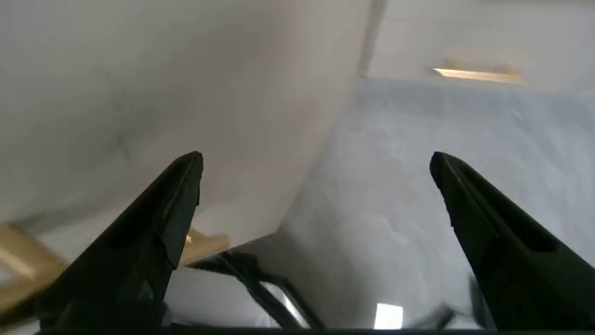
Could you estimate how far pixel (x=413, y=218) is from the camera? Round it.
approx. 73 cm

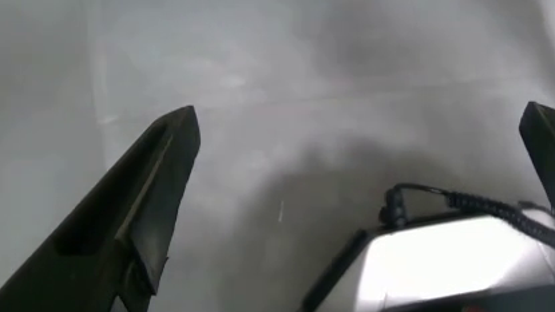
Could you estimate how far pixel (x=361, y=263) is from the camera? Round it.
approx. 51 cm

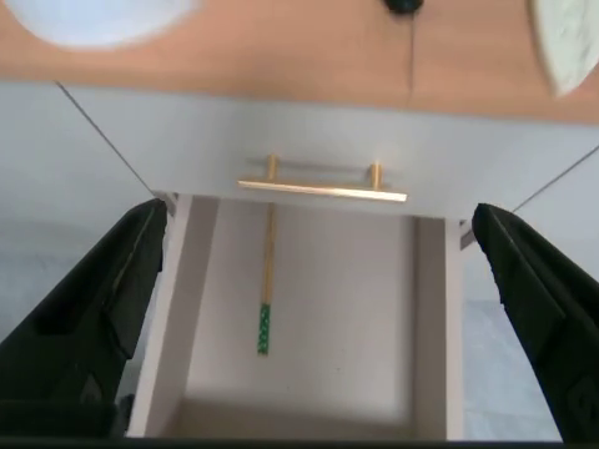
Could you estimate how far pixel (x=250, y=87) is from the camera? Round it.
approx. 26 cm

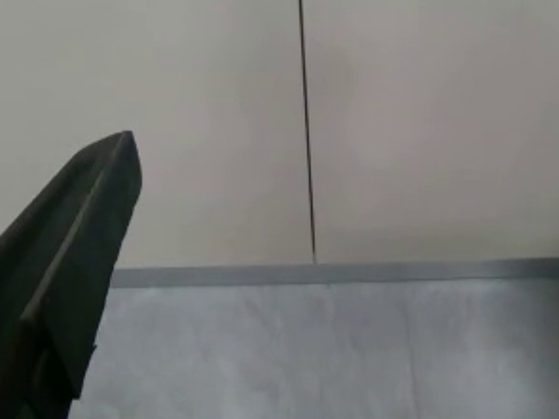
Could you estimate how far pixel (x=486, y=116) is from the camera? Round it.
approx. 58 cm

